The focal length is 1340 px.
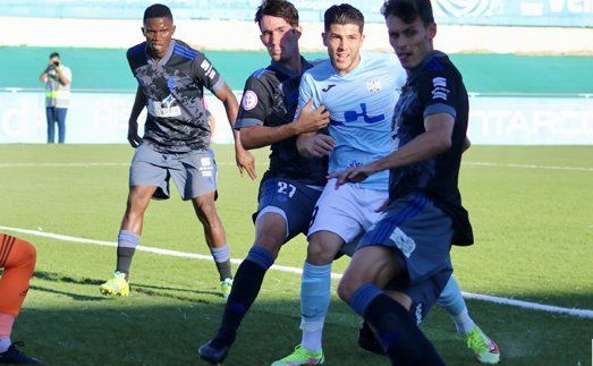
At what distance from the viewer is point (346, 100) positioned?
23.1 ft

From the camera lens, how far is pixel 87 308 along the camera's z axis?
876 centimetres

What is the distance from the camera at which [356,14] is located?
23.0 ft

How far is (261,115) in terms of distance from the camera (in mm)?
7550

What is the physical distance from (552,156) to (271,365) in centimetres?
2113

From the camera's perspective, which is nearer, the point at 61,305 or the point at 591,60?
the point at 61,305

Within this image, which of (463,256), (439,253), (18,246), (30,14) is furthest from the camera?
(30,14)

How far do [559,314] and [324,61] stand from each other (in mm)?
2550

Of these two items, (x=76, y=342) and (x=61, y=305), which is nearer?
(x=76, y=342)

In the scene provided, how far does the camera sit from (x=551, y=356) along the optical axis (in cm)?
736

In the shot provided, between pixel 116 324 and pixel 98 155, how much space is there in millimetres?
17934

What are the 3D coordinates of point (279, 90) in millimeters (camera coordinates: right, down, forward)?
(-97, -531, 7669)

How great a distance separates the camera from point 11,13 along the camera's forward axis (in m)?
35.1

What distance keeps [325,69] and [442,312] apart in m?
2.36

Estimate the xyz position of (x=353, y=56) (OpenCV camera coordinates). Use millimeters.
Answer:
(296, -664, 7046)

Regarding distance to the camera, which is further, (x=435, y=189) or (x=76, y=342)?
(x=76, y=342)

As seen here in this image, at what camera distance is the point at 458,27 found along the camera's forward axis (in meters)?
39.5

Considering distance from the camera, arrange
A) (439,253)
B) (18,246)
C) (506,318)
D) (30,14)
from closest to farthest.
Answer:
(439,253) → (18,246) → (506,318) → (30,14)

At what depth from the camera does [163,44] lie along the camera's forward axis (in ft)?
31.4

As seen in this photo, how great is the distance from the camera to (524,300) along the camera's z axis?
9.40 meters

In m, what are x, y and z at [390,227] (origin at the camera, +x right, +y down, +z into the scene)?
(0.39, 0.18, 5.63)

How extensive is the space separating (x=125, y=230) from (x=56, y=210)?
6119mm

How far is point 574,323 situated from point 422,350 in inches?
137
